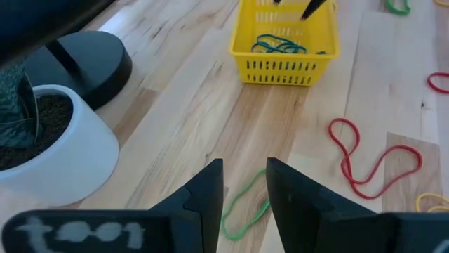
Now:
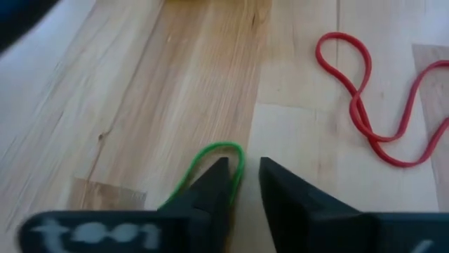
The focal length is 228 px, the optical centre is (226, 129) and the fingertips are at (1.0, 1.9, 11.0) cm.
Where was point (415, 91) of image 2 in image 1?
[382, 158]
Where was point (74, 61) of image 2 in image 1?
[193, 111]
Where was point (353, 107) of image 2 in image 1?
[344, 162]
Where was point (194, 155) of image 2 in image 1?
[254, 173]
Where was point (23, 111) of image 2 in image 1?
[166, 135]
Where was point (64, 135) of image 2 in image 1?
[187, 151]
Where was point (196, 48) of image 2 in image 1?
[261, 114]
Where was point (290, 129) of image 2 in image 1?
[307, 168]
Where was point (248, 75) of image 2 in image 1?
[288, 135]
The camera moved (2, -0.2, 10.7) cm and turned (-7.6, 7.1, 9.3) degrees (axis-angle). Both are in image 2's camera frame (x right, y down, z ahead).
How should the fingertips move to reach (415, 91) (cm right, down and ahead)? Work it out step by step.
Same point in image 1: (382, 158)
Lens distortion: small
With the camera's turn undone = (382, 158) rotated by (7.6, -7.1, -9.3) degrees = (344, 105)
Parallax in x = 344 - 415 = -71 px
Pixels from centre = 344 - 226 = 118 px
Depth = (focal length · move right - pixels from centre · move ahead) / parallax = (228 · 2 - 118 · 10.7) / (-71) = (456 - 1262.6) / (-71) = -806.6 / (-71) = 11.4 cm
Right of the camera = (x - centre x) · depth / focal length = (415 - 226) · 11.4 / 228 = 9.4 cm
Down from the camera = (y - centre y) · depth / focal length = (91 - 129) · 11.4 / 228 = -1.9 cm
From the fingertips = (right, down, depth) - fingertips = (9.4, -1.9, 11.4) - (1.0, 1.9, 11.0) = (8.4, -3.8, 0.4) cm
Between the fingers? no
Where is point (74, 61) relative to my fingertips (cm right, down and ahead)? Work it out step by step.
Same point in image 1: (193, 111)
Lens distortion: small
With the camera's turn undone = (193, 111) rotated by (7.6, -7.1, -9.3) degrees = (158, 87)
Parallax in x = 158 - 74 = 84 px
Pixels from centre = 158 - 226 = -68 px
Depth = (focal length · move right - pixels from centre · move ahead) / parallax = (228 · 2 - (-68) · 10.7) / 84 = (456 - (-727.6)) / 84 = 1183.6 / 84 = 14.1 cm
Right of the camera ≈ -9.6 cm
Down from the camera ≈ -4.2 cm
From the fingertips = (right, down, depth) - fingertips = (-9.6, -4.2, 14.1) - (1.0, 1.9, 11.0) = (-10.6, -6.1, 3.1) cm
Between the fingers? no
